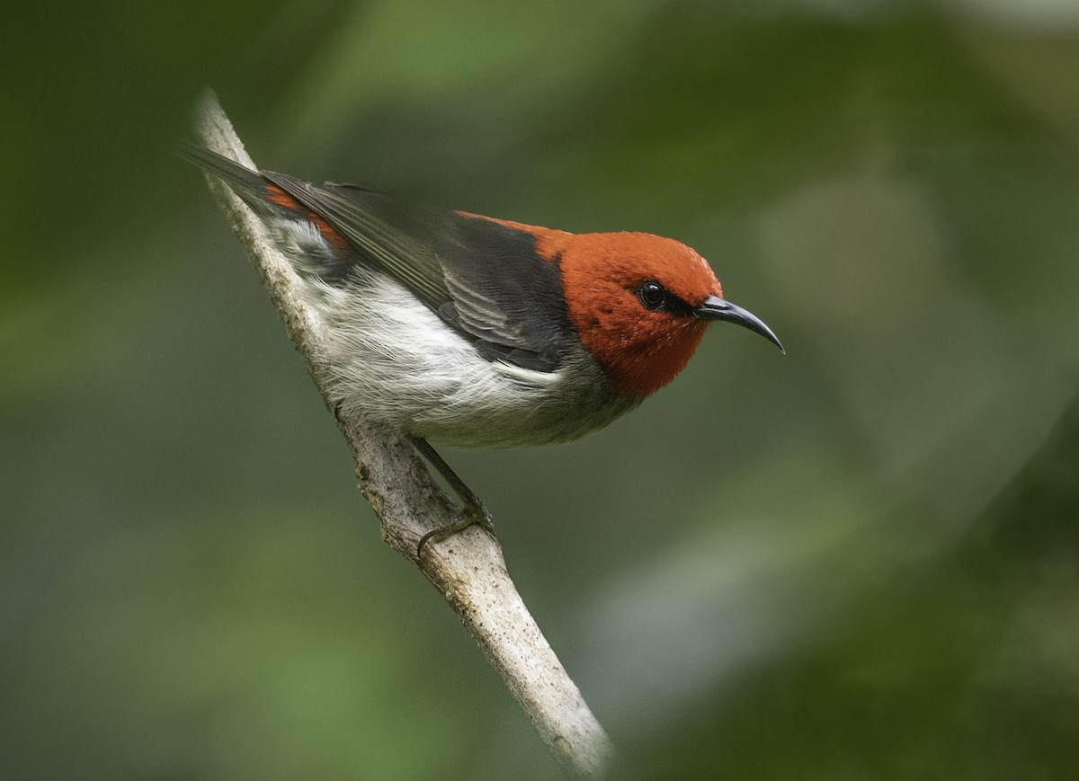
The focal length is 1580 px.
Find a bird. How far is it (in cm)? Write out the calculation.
Position in the image: (482, 317)
Opposite edges: (180, 154), (780, 348)
Size in the image = √((780 − 180)² + (348 − 154)²) = 631 px
Actual size ≈ 10.2 cm
Depth = focal length × actual size ÷ size in the image = 1580 × 10.2 ÷ 631 = 25.5 cm
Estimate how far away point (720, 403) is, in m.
0.327
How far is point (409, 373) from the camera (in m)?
0.251
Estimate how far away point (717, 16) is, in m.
0.131
